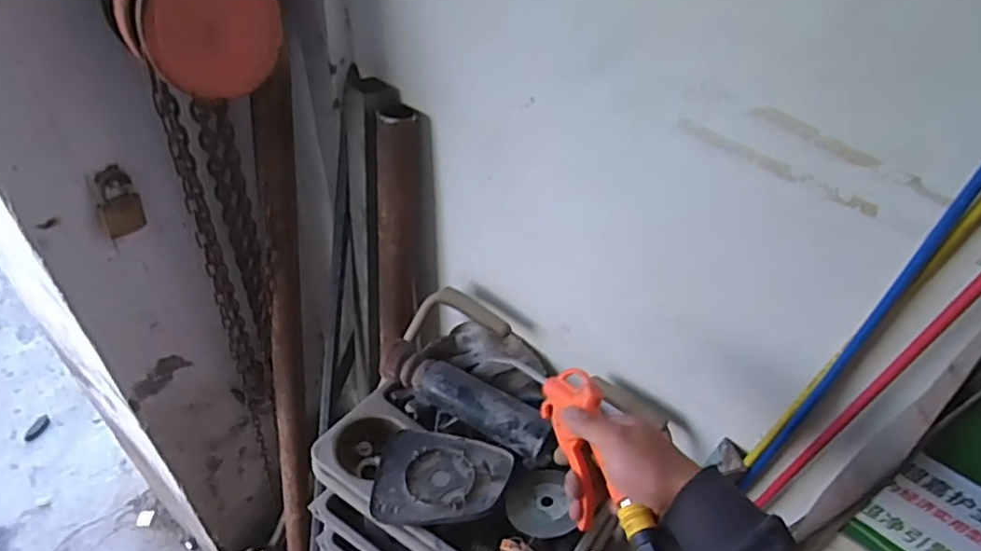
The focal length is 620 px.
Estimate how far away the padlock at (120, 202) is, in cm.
72.5
